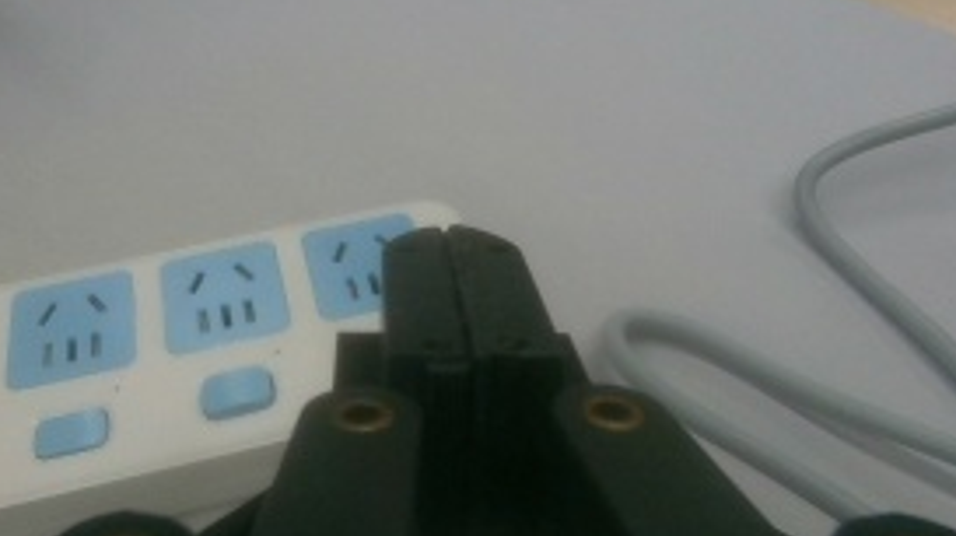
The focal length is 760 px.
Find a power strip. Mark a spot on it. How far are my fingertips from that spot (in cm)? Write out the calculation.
Where the fingertips would meet: pixel (437, 282), depth ~ 11.2 cm
Power strip: pixel (96, 390), depth ~ 19.4 cm
Ahead = object depth - fingertip depth = 19.4 - 11.2 = 8.2 cm
Right of the fingertips ~ -8.1 cm
Down from the fingertips ~ 3.2 cm
Distance = sqrt(ahead**2 + right**2 + down**2) = sqrt(8.2**2 + (-8.1)**2 + 3.2**2) = 12.0 cm
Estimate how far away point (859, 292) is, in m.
0.244
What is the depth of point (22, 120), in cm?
31.6
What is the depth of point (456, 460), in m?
0.081
